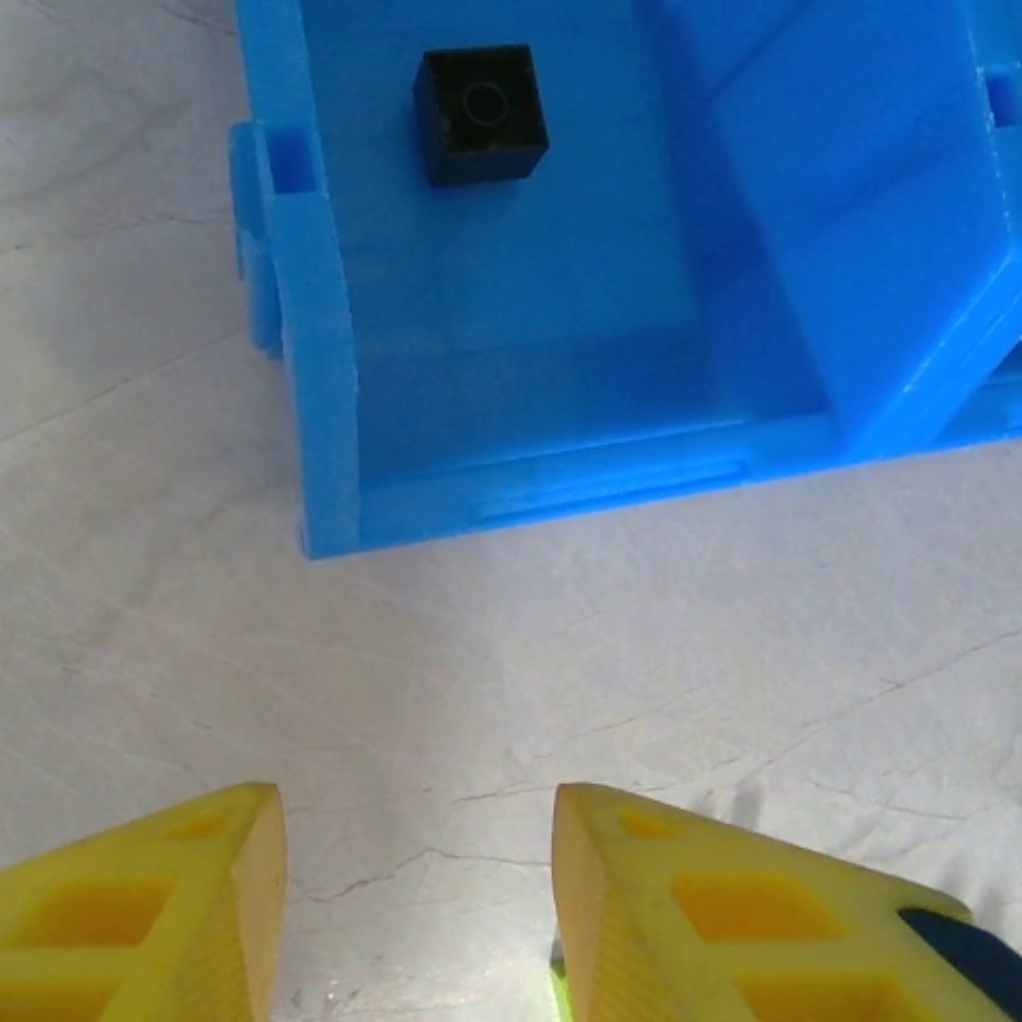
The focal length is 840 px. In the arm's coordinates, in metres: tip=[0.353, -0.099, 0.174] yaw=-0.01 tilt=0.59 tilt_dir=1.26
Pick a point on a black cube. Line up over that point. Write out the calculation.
Black cube: at (477, 105)
Going straight down, the gripper lands at: (311, 692)
Gap right in the image ≈ 0.044 m
Gap up in the image ≈ 0.168 m
Image right, in the arm's axes = (cos(yaw), sin(yaw)) = (cos(-0.01), sin(-0.01)) = (1.000, -0.010)
Image up, in the arm's axes = (-sin(yaw), cos(yaw)) = (0.010, 1.000)
Move = gap right × image right + gap up × image up = 0.044 × (1.000, -0.010) + 0.168 × (0.010, 1.000) = (0.046, 0.168) m
New position = tip + move = (0.353, -0.099) + (0.046, 0.168) = (0.399, 0.069) m
Length of the move = √(0.046² + 0.168²) = 0.174 m
Lined up before the move (within 0.02 m)? 0.174 ≥ 0.02, so no
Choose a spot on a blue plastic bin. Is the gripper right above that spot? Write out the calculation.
Blue plastic bin: at (799, 213)
Going straight down, the gripper lands at: (311, 692)
Gap right in the image ≈ 0.118 m
Gap up in the image ≈ 0.123 m
Image right, in the arm's axes = (cos(yaw), sin(yaw)) = (cos(-0.01), sin(-0.01)) = (1.000, -0.010)
Image up, in the arm's axes = (-sin(yaw), cos(yaw)) = (0.010, 1.000)
Move = gap right × image right + gap up × image up = 0.118 × (1.000, -0.010) + 0.123 × (0.010, 1.000) = (0.119, 0.122) m
New position = tip + move = (0.353, -0.099) + (0.119, 0.122) = (0.472, 0.023) m
Length of the move = √(0.119² + 0.122²) = 0.170 m
Lined up (within 0.02 m)? 0.170 ≥ 0.02, so no
